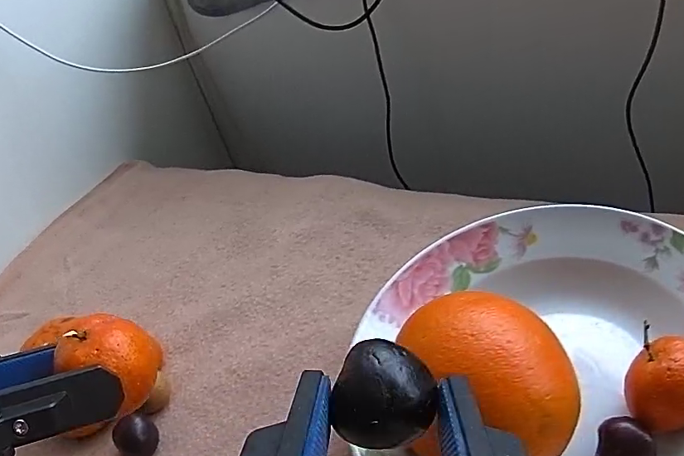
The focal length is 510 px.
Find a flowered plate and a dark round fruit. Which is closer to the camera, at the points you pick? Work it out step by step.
Flowered plate: pixel (598, 272), depth: about 23.3 cm
Dark round fruit: pixel (381, 403), depth: about 11.5 cm
Compare the depths: 11.5 < 23.3
Closer to the camera: dark round fruit
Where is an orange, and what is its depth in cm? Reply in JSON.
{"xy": [492, 339], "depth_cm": 15.8}
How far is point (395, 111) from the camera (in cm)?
47.4
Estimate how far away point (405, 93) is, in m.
0.46
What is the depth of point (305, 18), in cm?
44.6
